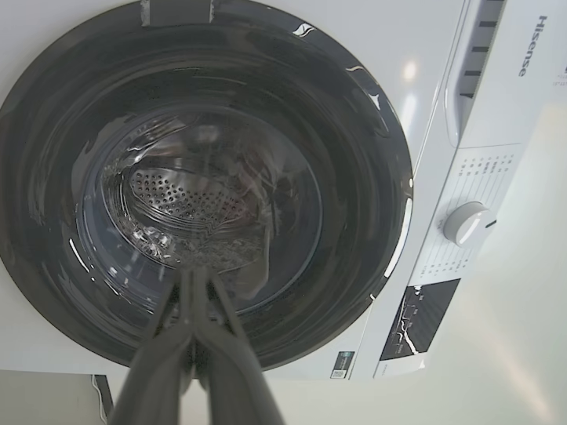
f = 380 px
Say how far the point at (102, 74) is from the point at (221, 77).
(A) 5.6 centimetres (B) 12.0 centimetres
(B)
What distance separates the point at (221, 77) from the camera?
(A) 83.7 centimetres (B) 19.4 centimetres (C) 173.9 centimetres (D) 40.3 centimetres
(D)
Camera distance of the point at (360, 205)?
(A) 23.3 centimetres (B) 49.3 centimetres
(B)
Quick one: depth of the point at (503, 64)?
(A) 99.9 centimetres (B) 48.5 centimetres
(B)
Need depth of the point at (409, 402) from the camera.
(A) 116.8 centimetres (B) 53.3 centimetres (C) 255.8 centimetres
(A)
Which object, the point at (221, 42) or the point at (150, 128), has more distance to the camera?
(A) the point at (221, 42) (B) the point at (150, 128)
(B)
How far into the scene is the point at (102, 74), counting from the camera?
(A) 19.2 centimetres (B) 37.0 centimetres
(B)
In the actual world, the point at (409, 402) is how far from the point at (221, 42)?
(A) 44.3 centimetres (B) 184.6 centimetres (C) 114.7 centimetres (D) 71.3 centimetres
(C)
